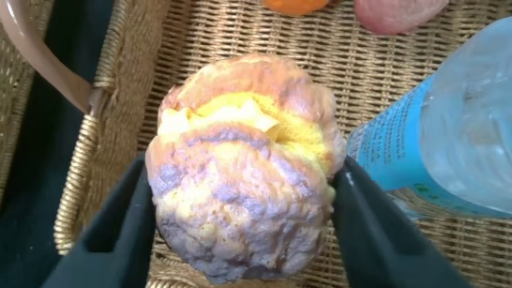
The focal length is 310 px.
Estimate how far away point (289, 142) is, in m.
0.091
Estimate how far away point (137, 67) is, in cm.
20.4
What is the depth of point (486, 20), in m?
0.226
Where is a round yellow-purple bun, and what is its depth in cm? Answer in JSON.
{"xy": [244, 164], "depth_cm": 8.2}
